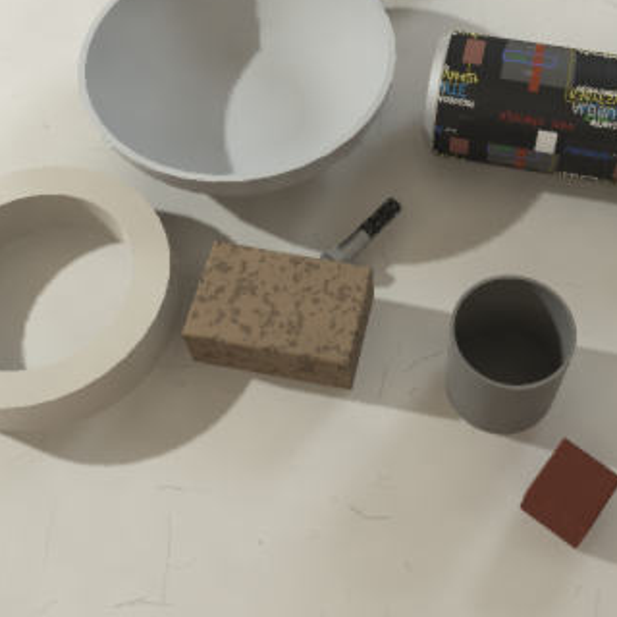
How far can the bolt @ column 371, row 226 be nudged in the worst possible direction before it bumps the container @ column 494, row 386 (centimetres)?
About 5 cm.

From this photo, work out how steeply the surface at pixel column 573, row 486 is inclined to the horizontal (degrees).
About 0°.

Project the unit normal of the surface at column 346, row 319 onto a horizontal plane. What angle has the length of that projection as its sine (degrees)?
About 1°.

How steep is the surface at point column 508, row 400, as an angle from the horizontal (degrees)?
About 90°.

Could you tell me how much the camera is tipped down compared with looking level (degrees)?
About 62°.

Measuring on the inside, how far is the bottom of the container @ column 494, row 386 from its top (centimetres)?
About 4 cm.

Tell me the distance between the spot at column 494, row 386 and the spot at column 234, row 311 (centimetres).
About 10 cm.

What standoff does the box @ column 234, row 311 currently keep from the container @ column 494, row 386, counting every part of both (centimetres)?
About 3 cm.

